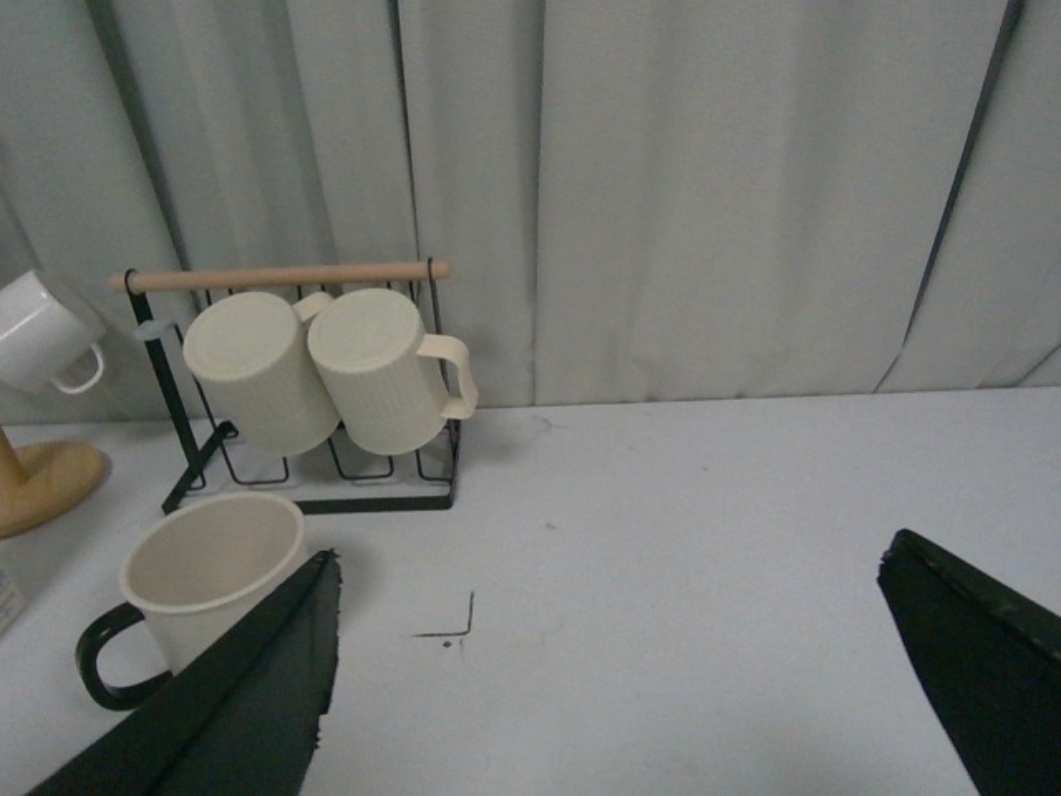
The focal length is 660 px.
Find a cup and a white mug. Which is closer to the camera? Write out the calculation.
Cup: pixel (222, 551), depth ≈ 40.8 cm
White mug: pixel (50, 327), depth ≈ 48.4 cm
Comparison: 40.8 < 48.4
Closer to the camera: cup
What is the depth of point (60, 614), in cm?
43.3
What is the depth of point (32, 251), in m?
0.52
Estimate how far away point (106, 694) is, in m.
0.34
